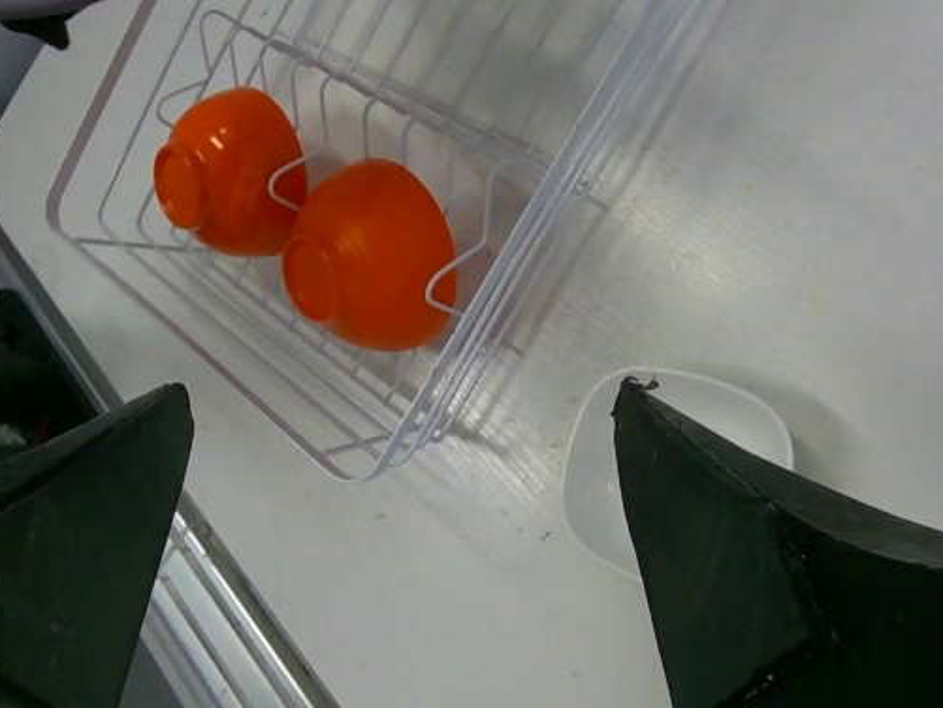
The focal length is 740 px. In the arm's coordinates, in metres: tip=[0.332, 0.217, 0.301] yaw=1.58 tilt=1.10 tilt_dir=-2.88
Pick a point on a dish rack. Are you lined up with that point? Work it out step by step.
Dish rack: pixel (495, 10)
Going straight down, the gripper lands at: (662, 425)
Error right in the picture: about -0.090 m
Error up in the picture: about 0.268 m
Picture right, in the arm's axes = (cos(yaw), sin(yaw)) = (cos(1.58), sin(1.58)) = (-0.009, 1.000)
Picture up, in the arm's axes = (-sin(yaw), cos(yaw)) = (-1.000, -0.009)
Move = error right * picture right + error up * picture up = -0.090 * (-0.009, 1.000) + 0.268 * (-1.000, -0.009) = (-0.267, -0.092) m
Goal = tip + move = (0.332, 0.217) + (-0.267, -0.092) = (0.065, 0.125) m
Length of the move = sqrt((-0.267)^2 + (-0.092)^2) = 0.282 m
Lined up (within 0.02 m)? 0.282 >= 0.02, so no
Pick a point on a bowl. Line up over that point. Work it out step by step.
Bowl: pixel (232, 142)
Going straight down, the gripper lands at: (662, 425)
Error right in the picture: about -0.222 m
Error up in the picture: about 0.168 m
Picture right, in the arm's axes = (cos(yaw), sin(yaw)) = (cos(1.58), sin(1.58)) = (-0.009, 1.000)
Picture up, in the arm's axes = (-sin(yaw), cos(yaw)) = (-1.000, -0.009)
Move = error right * picture right + error up * picture up = -0.222 * (-0.009, 1.000) + 0.168 * (-1.000, -0.009) = (-0.166, -0.224) m
Goal = tip + move = (0.332, 0.217) + (-0.166, -0.224) = (0.166, -0.007) m
Length of the move = sqrt((-0.166)^2 + (-0.224)^2) = 0.279 m
Lined up to begin with (within 0.02 m)? 0.279 >= 0.02, so no
